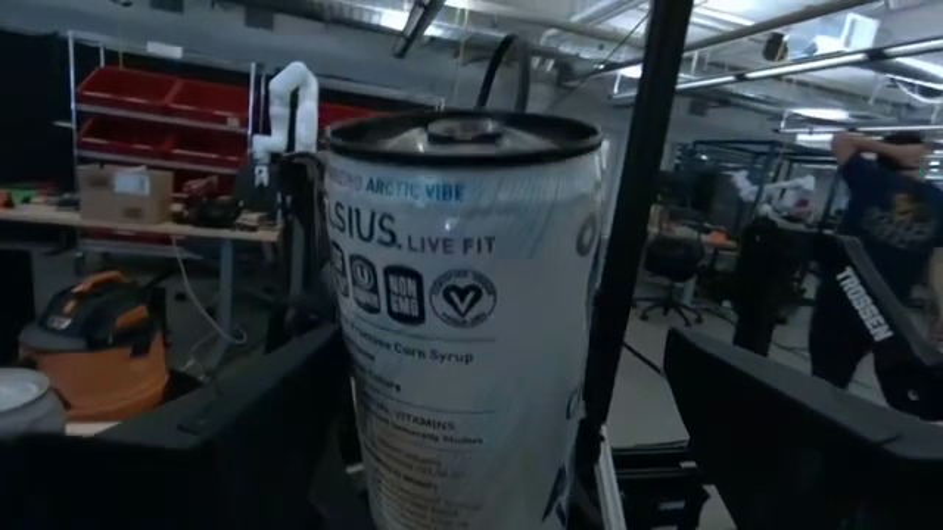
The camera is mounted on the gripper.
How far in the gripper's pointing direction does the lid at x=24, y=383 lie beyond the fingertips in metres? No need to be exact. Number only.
0.12

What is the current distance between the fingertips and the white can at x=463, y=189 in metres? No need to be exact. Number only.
0.05

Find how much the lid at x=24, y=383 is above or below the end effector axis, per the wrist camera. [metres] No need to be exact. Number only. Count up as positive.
-0.09

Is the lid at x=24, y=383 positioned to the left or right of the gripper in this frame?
left

